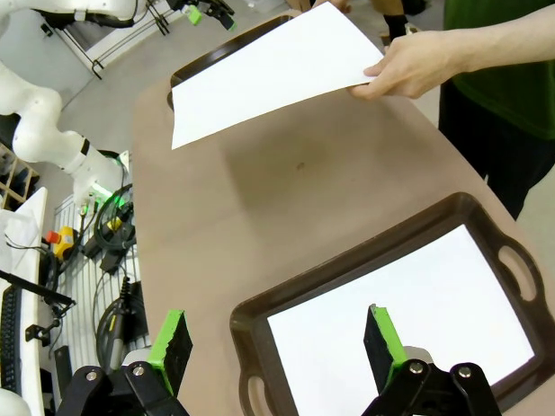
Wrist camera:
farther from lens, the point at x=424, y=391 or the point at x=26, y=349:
The point at x=26, y=349.
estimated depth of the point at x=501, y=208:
394 millimetres.
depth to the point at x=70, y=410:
70 millimetres.
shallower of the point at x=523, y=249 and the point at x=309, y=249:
The point at x=523, y=249.
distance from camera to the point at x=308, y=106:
633 millimetres.
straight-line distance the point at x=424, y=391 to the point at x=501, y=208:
418 millimetres.
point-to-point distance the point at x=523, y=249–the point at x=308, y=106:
471 millimetres.
